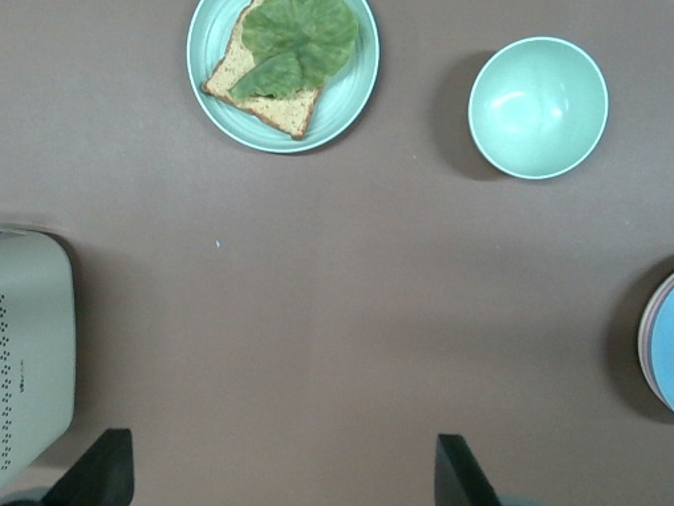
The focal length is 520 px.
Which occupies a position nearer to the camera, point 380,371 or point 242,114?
point 242,114

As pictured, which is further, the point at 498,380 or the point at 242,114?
the point at 498,380

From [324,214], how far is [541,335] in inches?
11.10

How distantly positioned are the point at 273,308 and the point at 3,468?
0.991 ft

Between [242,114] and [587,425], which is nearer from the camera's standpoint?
[242,114]

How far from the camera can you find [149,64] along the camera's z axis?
558 millimetres

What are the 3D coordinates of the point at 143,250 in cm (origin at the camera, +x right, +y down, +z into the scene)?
(-22.1, -0.3, 57.9)

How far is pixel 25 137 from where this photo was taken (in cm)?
56.6

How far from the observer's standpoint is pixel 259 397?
1.956ft

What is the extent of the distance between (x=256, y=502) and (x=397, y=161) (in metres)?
0.44

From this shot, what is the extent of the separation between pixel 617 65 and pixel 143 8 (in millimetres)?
511

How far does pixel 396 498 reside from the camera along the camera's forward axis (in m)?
0.61

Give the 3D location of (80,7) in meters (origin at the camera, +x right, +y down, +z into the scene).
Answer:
(-0.279, -0.267, 0.552)

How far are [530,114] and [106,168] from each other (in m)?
0.47

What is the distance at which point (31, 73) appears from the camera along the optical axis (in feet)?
1.83

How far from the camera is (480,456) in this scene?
602mm

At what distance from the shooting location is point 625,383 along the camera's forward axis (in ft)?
1.95

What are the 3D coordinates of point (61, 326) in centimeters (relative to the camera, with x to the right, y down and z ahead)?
(-29.8, 7.9, 54.1)

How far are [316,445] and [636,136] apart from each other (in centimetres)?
49.6

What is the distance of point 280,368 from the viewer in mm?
592

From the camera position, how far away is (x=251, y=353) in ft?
1.94
